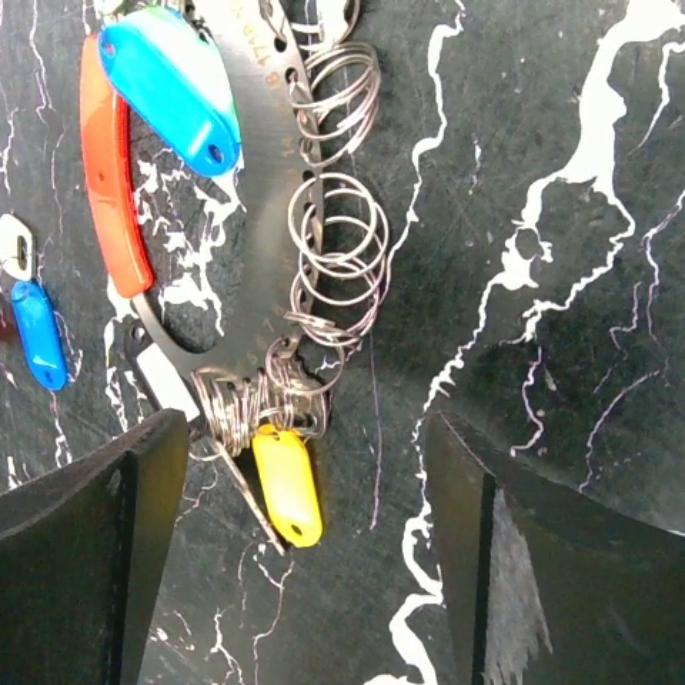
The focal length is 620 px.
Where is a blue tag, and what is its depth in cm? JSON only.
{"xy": [163, 67], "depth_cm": 16.4}
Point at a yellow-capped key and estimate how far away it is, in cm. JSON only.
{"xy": [281, 455], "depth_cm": 20.2}
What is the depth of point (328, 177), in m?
0.156
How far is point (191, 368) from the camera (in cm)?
21.0
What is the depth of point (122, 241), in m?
0.204
